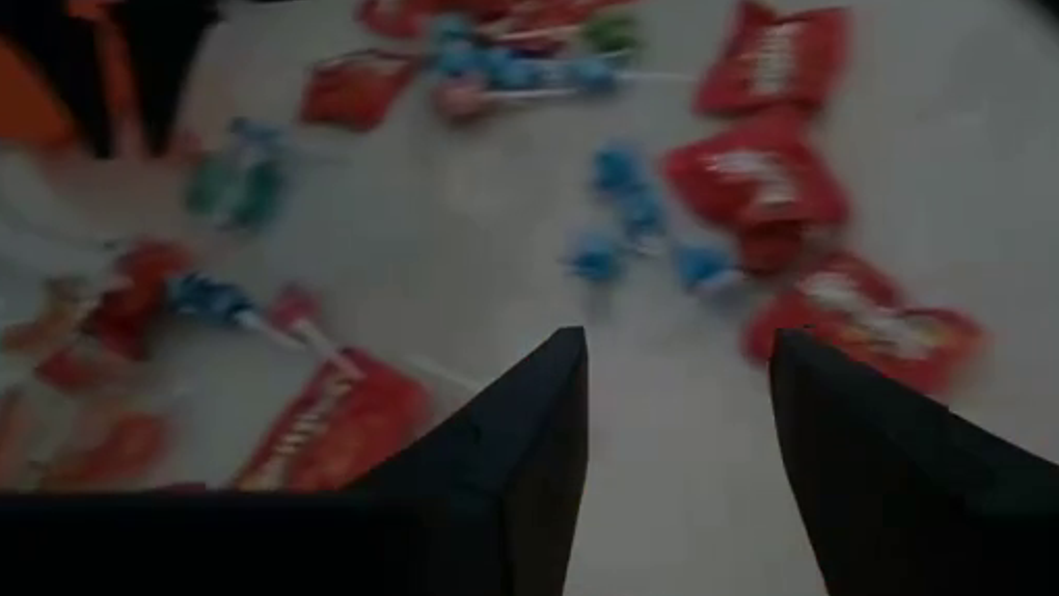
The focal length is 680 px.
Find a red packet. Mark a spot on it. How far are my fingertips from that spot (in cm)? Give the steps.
Where the fingertips would meet: at (688, 355), depth ≈ 10.9 cm
Red packet: at (779, 63), depth ≈ 36.5 cm
Ahead = object depth - fingertip depth = 36.5 - 10.9 = 25.6 cm
Right of the fingertips ≈ 7.4 cm
Down from the fingertips ≈ -11.4 cm
Straight-line distance = √(ahead² + right² + down²) = √(25.6² + 7.4² + (-11.4)²) = 29.0 cm
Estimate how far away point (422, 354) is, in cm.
32.6
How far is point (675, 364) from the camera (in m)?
0.29
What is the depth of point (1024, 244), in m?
0.29
